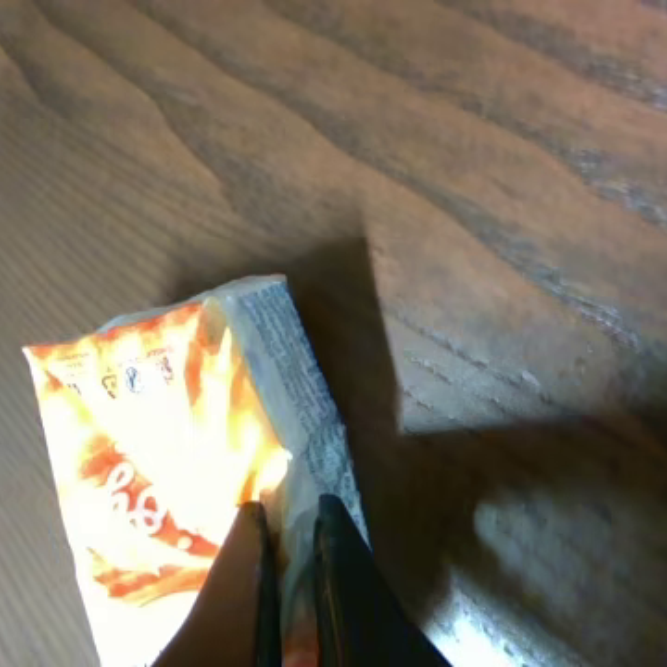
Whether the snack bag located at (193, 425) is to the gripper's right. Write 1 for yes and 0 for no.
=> 0
